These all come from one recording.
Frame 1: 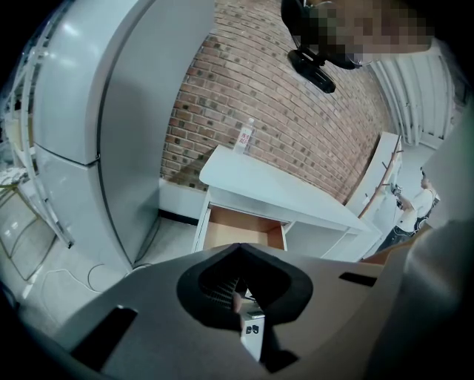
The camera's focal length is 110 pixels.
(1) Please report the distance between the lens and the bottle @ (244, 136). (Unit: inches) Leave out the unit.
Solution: 23.8
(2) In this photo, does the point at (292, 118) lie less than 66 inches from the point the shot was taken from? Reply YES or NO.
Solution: YES
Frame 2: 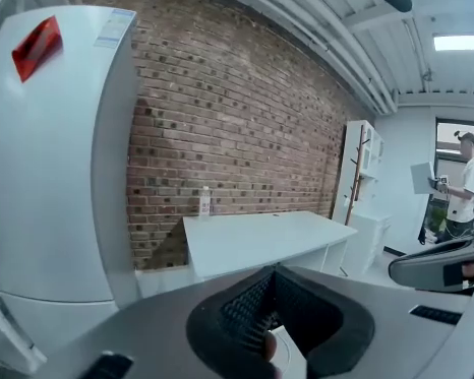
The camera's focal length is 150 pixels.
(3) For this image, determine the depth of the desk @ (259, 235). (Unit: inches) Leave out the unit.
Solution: 33.7
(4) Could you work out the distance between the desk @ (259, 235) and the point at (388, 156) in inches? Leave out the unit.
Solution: 109.0
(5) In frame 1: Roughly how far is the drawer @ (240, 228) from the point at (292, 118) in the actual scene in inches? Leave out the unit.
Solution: 31.9
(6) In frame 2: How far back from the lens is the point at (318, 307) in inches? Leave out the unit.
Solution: 2.1
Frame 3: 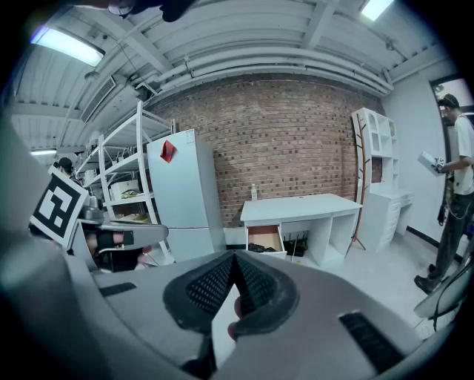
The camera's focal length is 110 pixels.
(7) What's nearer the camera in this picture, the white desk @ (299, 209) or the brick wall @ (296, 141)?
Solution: white desk
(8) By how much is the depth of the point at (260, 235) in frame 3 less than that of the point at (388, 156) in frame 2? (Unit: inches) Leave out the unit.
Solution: 32.7
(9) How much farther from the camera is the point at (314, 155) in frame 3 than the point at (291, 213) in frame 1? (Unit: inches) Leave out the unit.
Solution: 36.1
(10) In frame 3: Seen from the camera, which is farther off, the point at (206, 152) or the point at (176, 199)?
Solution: point at (206, 152)
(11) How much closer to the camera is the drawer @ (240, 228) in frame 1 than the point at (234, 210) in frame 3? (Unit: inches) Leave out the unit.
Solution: 42.2
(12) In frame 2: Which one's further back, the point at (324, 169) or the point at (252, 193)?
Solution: point at (324, 169)
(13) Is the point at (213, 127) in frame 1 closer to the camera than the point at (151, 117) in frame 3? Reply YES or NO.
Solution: YES
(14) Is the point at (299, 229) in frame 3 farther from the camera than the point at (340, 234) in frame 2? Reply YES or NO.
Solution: YES
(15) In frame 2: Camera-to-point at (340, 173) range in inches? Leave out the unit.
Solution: 65.5
